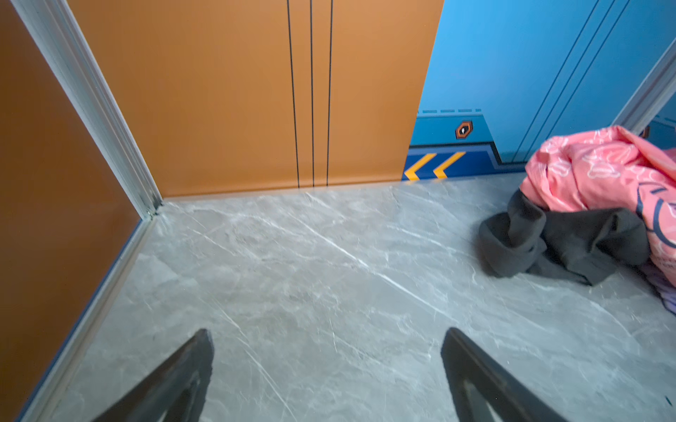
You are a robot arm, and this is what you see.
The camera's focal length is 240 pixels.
[INFO] real distance the point at (x=155, y=257) to the point at (x=158, y=164): 0.21 meters
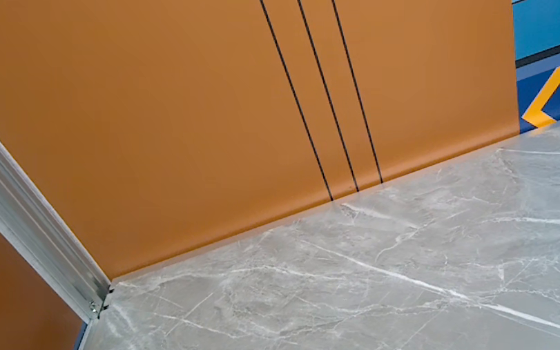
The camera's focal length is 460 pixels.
[INFO] real distance the point at (x=434, y=275) to the point at (x=367, y=117): 0.23 meters
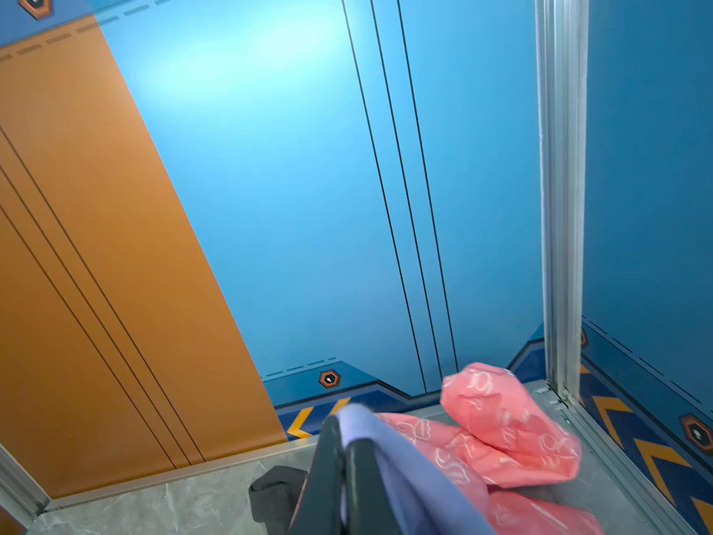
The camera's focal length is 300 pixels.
[INFO] real distance the point at (x=440, y=207) to the point at (x=174, y=268): 0.47 meters
